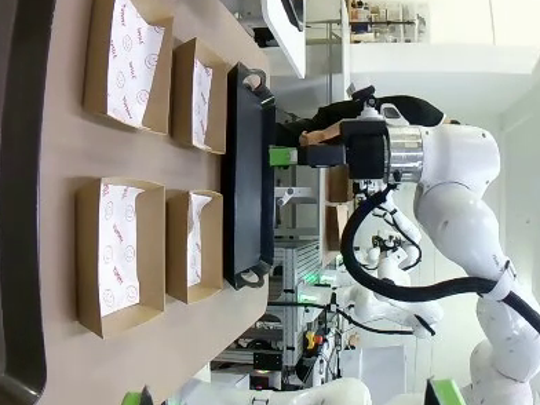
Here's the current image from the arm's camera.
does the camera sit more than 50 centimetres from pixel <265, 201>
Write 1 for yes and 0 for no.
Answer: 1
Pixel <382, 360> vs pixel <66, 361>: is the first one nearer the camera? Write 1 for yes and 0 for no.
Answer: 0
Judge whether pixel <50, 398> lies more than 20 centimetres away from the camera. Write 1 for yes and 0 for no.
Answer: 1
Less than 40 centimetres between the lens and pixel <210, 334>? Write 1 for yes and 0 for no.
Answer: 0
